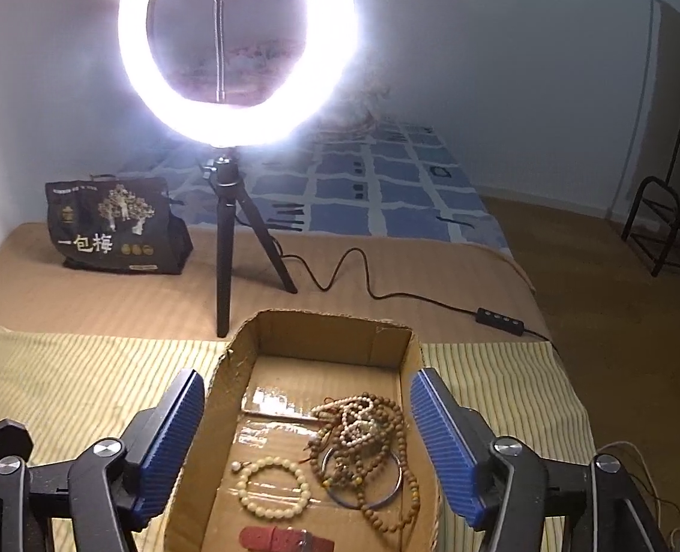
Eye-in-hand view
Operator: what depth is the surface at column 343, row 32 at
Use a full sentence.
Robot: Along the camera's viewing axis, the surface at column 343, row 32 is 24.2 cm out.
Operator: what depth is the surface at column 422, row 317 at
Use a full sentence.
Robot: Along the camera's viewing axis, the surface at column 422, row 317 is 46.5 cm out.
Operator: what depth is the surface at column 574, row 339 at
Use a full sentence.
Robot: Along the camera's viewing axis, the surface at column 574, row 339 is 93.7 cm out.
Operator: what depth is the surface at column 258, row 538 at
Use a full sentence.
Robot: Along the camera's viewing axis, the surface at column 258, row 538 is 18.9 cm out.
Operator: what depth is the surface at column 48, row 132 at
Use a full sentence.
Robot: Along the camera's viewing axis, the surface at column 48, row 132 is 60.2 cm out.
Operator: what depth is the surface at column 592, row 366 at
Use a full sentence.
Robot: Along the camera's viewing axis, the surface at column 592, row 366 is 85.0 cm out.
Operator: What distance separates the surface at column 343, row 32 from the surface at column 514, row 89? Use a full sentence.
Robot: The distance of the surface at column 343, row 32 from the surface at column 514, row 89 is about 152.6 cm.
